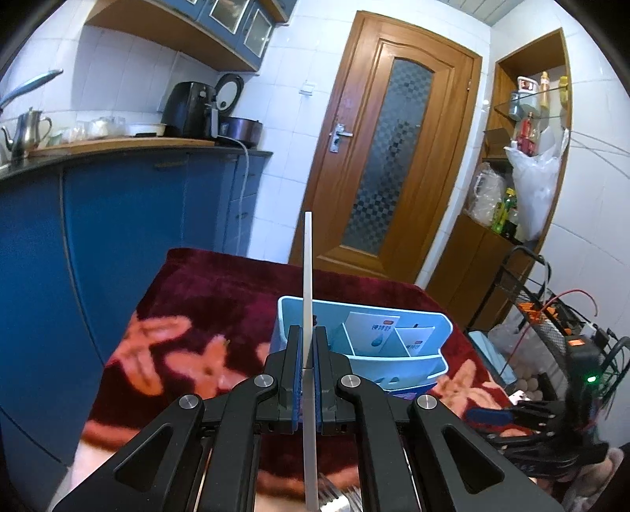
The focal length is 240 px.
ok so the surface at x=258, y=119 and the surface at x=497, y=202, which one is further away from the camera in this shot

surface at x=258, y=119

Please tell me the depth of the surface at x=277, y=142 as seen from the camera. In metres, please. No need to be exact. Leave out the unit.

1.3

Which is at a greater distance from the camera, the surface at x=251, y=205 or the surface at x=221, y=384?

surface at x=251, y=205

What's the range from the camera to the surface at x=460, y=281 (metres)? No need to be exact. Leave out the unit.

1.0

I'm wondering how far the surface at x=221, y=384 is from the surface at x=277, y=142. In metres, please. No need to be exact. Leave out the unit.

1.4

If I'm looking through this camera, how far away is the surface at x=317, y=113 (metres)? No need to be exact. Leave out the unit.

1.2

